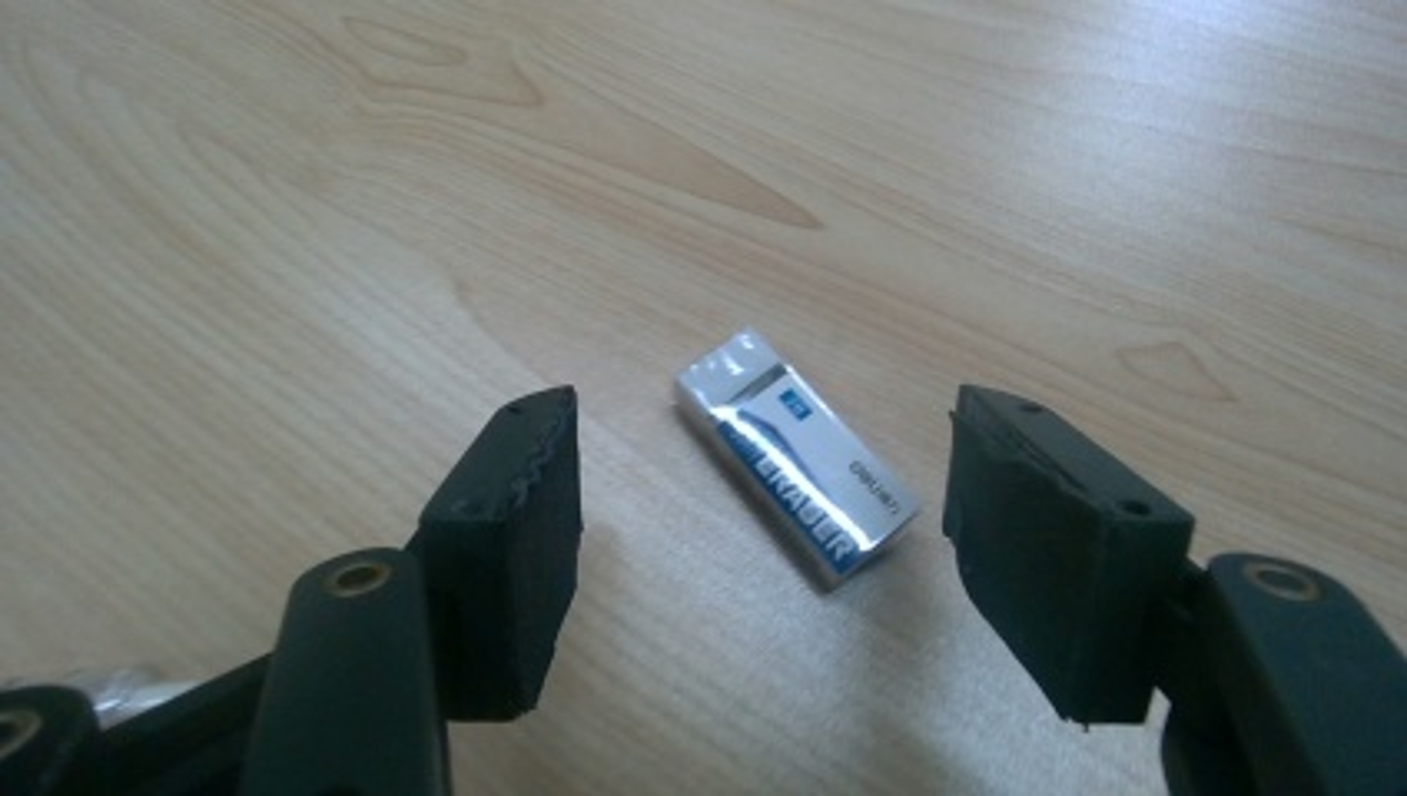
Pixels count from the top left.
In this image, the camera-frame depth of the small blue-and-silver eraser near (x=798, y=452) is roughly 11.7 cm.
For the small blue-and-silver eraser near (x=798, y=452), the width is 1.9 cm.
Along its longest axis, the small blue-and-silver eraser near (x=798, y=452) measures 4.3 cm.
